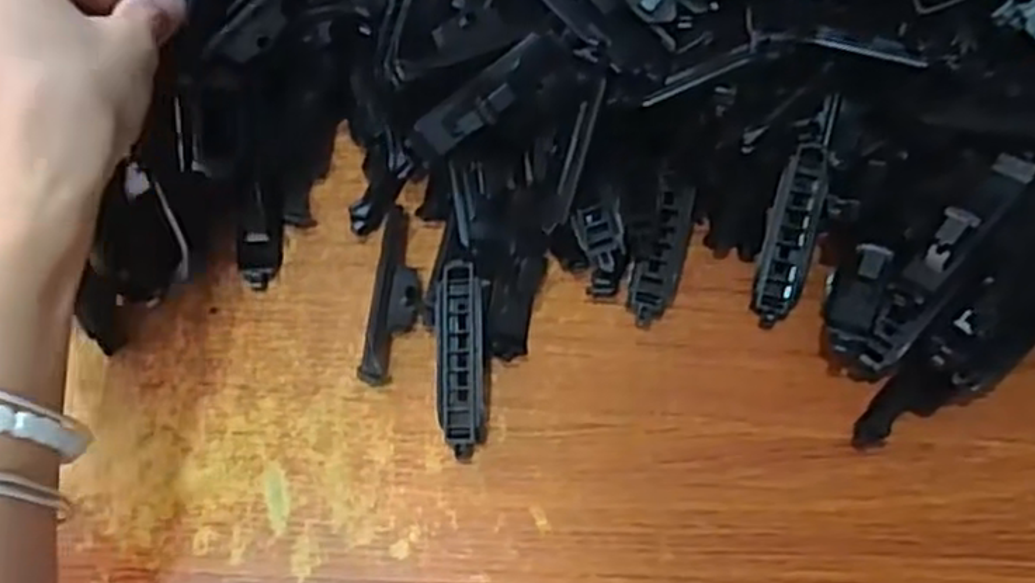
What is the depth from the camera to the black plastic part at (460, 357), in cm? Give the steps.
Edge pixels: (458, 257), (464, 459)
Actual size parallel to the image plane ≈ 8.3 cm
Apparent size = √((464 - 458)² + (459 - 257)²) = 202 px
Focal length ≈ 900 px
Distance from the camera = focal length × actual size / apparent size = 900 × 8.3 / 202 = 37.0 cm
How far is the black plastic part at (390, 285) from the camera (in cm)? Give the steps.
Edge pixels: (406, 211), (374, 387)
Actual size parallel to the image plane ≈ 7.8 cm
Apparent size = √((406 - 374)² + (387 - 211)²) = 179 px
Distance from the camera = focal length × actual size / apparent size = 900 × 7.8 / 179 = 39.2 cm
